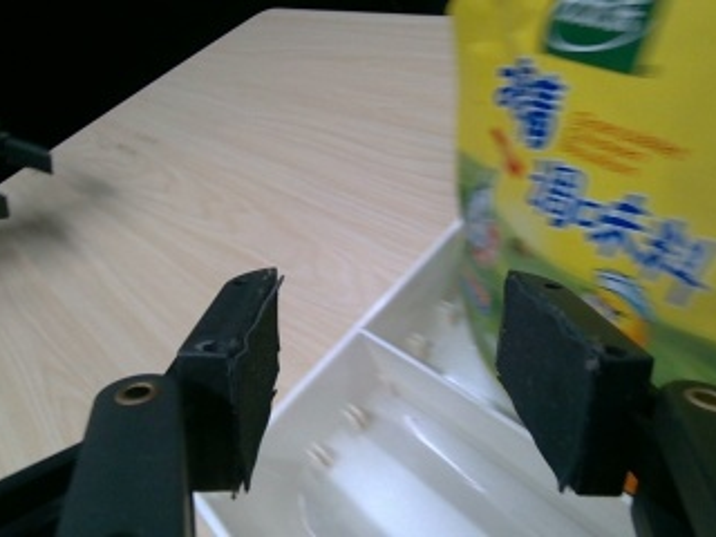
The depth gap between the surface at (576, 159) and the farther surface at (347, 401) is 9.0 centimetres.
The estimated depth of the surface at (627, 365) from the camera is 7.0 centimetres.
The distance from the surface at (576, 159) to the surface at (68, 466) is 14.2 centimetres.
